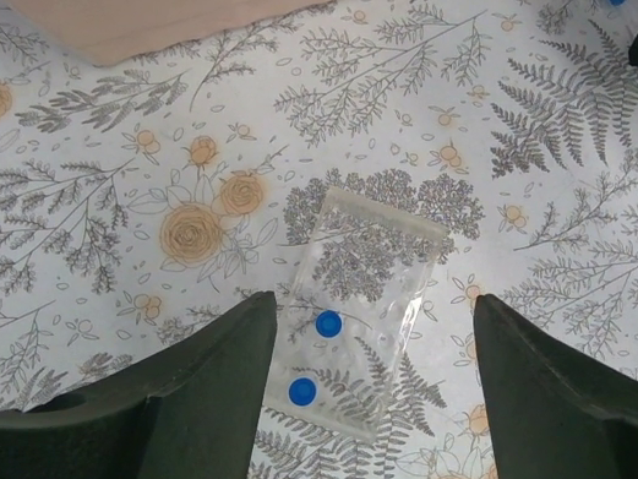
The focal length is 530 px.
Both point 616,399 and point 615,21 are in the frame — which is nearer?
point 616,399

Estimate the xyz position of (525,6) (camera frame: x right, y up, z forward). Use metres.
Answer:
(0.152, 0.171, 0.369)

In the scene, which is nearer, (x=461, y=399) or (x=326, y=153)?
(x=461, y=399)

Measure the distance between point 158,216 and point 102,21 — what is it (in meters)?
0.118

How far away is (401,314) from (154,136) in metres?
0.200

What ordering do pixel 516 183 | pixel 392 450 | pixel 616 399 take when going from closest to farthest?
pixel 616 399, pixel 392 450, pixel 516 183

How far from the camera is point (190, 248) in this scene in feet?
1.149

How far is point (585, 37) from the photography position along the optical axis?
0.364m

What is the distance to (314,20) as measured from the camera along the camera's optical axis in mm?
373

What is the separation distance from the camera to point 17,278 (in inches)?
13.84

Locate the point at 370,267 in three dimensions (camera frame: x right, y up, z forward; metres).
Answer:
(0.034, -0.018, 0.343)

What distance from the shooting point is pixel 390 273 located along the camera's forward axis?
0.342 meters

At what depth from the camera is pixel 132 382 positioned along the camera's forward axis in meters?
0.088

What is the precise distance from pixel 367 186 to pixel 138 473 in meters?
0.294

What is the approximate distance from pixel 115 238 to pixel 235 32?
161mm

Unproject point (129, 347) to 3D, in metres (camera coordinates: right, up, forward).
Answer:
(-0.116, -0.067, 0.342)

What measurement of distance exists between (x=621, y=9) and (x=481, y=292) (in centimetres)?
24.1

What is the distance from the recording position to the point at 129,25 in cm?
32.1

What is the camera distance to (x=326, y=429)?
1.078 feet

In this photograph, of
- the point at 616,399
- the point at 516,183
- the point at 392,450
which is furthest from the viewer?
the point at 516,183

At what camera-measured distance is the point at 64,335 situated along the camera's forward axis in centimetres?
34.5

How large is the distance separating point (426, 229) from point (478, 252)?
0.038 metres
